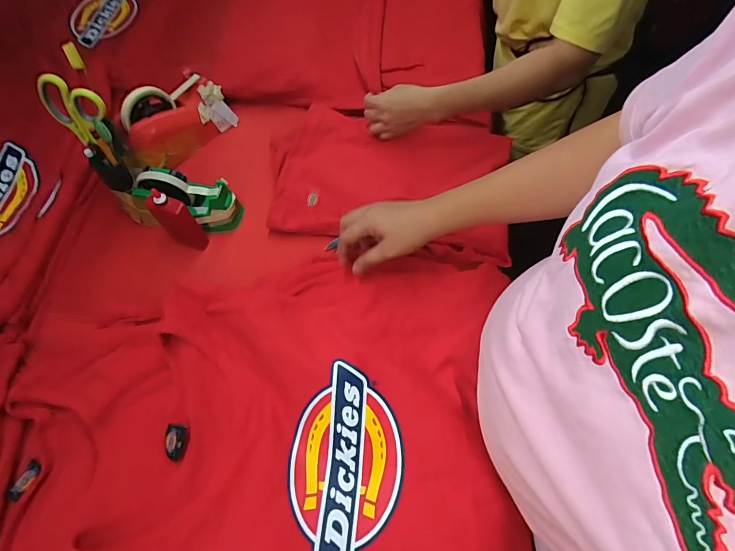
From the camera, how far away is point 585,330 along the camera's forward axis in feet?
0.778

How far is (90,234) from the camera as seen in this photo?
61.7cm

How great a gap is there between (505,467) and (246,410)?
0.303 m

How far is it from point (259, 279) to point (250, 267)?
0.083 ft

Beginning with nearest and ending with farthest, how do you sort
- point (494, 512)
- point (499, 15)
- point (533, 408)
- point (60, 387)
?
point (533, 408) < point (494, 512) < point (60, 387) < point (499, 15)

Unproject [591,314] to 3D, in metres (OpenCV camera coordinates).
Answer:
(0.133, 0.023, 0.232)

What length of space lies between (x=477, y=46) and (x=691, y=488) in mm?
1123

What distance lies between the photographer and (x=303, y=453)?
47.5cm

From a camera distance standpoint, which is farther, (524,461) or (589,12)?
(589,12)

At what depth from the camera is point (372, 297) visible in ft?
1.827

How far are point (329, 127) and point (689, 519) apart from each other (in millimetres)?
690

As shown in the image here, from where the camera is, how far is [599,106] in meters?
0.847

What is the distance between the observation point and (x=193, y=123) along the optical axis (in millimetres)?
689

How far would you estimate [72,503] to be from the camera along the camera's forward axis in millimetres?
447

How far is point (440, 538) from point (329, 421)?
172 mm

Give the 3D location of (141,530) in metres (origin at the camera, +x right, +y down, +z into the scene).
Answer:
(-0.247, 0.279, 0.427)

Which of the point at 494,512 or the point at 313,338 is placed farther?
the point at 313,338

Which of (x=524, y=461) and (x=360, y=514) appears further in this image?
(x=360, y=514)

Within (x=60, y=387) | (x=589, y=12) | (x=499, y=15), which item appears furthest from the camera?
(x=499, y=15)

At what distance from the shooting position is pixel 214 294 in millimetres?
546

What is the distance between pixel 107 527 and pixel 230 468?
0.457ft

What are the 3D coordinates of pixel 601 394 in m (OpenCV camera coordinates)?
(0.135, 0.068, 0.225)

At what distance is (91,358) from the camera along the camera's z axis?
526 millimetres
